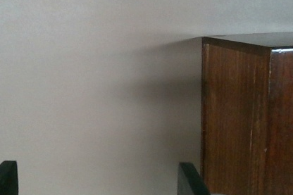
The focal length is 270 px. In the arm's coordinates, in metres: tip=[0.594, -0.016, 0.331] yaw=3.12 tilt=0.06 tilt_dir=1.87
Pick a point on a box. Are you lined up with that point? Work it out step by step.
Box: at (270, 127)
Going straight down, the gripper lands at: (105, 80)
Gap right in the picture ≈ 0.182 m
Gap up in the picture ≈ -0.018 m
Picture right, in the arm's axes = (cos(yaw), sin(yaw)) = (cos(3.12), sin(3.12)) = (-1.000, 0.022)
Picture up, in the arm's axes = (-sin(yaw), cos(yaw)) = (-0.022, -1.000)
Move = gap right × picture right + gap up × picture up = 0.182 × (-1.000, 0.022) + (-0.018) × (-0.022, -1.000) = (-0.182, 0.022) m
Target = tip + move = (0.594, -0.016) + (-0.182, 0.022) = (0.412, 0.006) m
Length of the move = √((-0.182)² + 0.022²) = 0.183 m
Lined up (within 0.02 m)? 0.183 ≥ 0.02, so no
